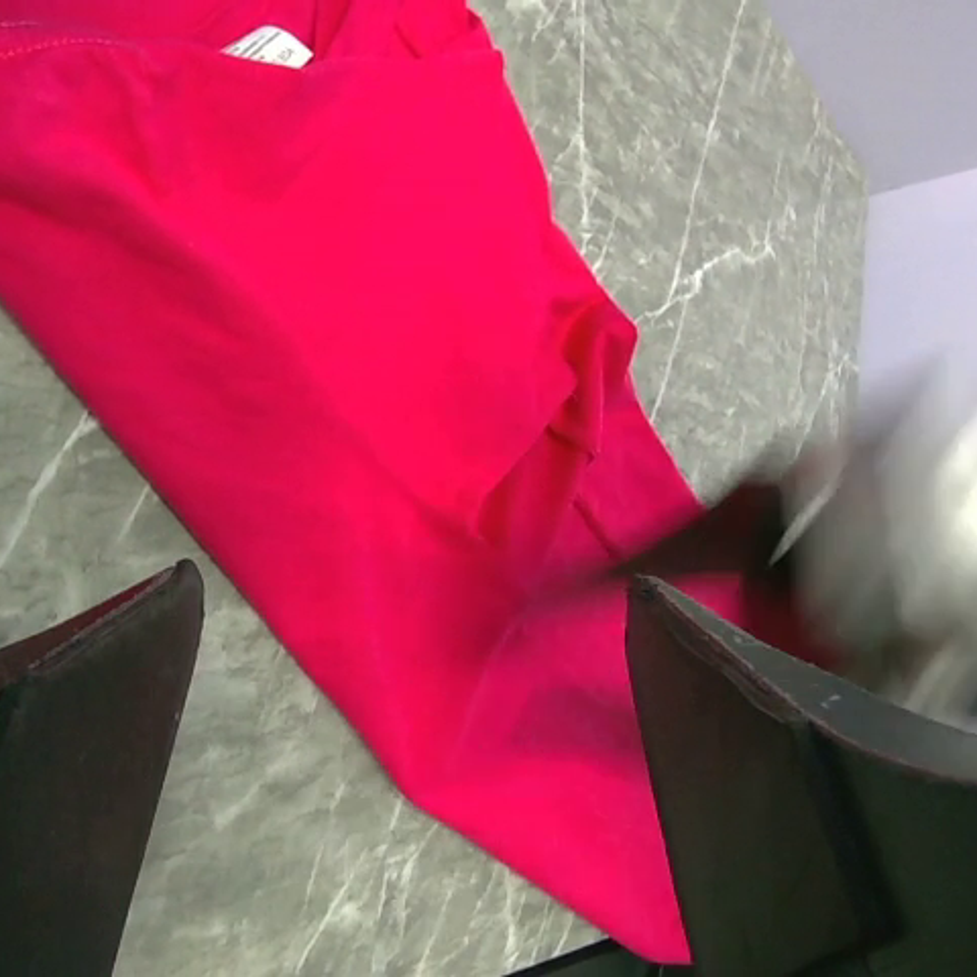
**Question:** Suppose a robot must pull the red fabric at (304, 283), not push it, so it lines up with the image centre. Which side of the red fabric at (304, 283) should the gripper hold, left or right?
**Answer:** right

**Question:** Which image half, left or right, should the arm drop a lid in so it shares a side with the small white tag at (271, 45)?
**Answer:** left

